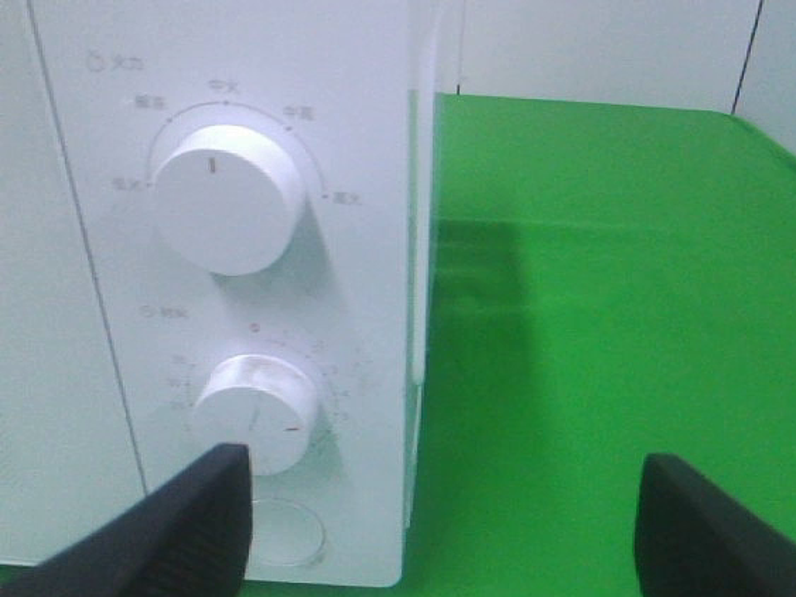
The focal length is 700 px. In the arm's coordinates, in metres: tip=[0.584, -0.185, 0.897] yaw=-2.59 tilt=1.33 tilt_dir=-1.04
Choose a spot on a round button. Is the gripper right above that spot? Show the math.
Round button: at (287, 538)
Spot straight below the gripper: below the picture
Error right in the picture ≈ -0.050 m
Error up in the picture ≈ 0.090 m
Picture right, in the arm's axes = (cos(yaw), sin(yaw)) = (cos(-2.59), sin(-2.59)) = (-0.852, -0.524)
Picture up, in the arm's axes = (-sin(yaw), cos(yaw)) = (0.524, -0.852)
Move = error right * picture right + error up * picture up = -0.050 * (-0.852, -0.524) + 0.090 * (0.524, -0.852) = (0.090, -0.050) m
Goal = tip + move = (0.584, -0.185) + (0.090, -0.050) = (0.674, -0.235) m
Length of the move = sqrt(0.090^2 + (-0.050)^2) = 0.103 m
Lined up (within 0.02 m)? 0.103 >= 0.02, so no
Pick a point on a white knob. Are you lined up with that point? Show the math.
White knob: at (228, 190)
Spot straight below the gripper: below the picture
Error right in the picture ≈ -0.057 m
Error up in the picture ≈ 0.088 m
Picture right, in the arm's axes = (cos(yaw), sin(yaw)) = (cos(-2.59), sin(-2.59)) = (-0.852, -0.524)
Picture up, in the arm's axes = (-sin(yaw), cos(yaw)) = (0.524, -0.852)
Move = error right * picture right + error up * picture up = -0.057 * (-0.852, -0.524) + 0.088 * (0.524, -0.852) = (0.095, -0.045) m
Goal = tip + move = (0.584, -0.185) + (0.095, -0.045) = (0.679, -0.230) m
Length of the move = sqrt(0.095^2 + (-0.045)^2) = 0.105 m
Lined up (within 0.02 m)? 0.105 >= 0.02, so no
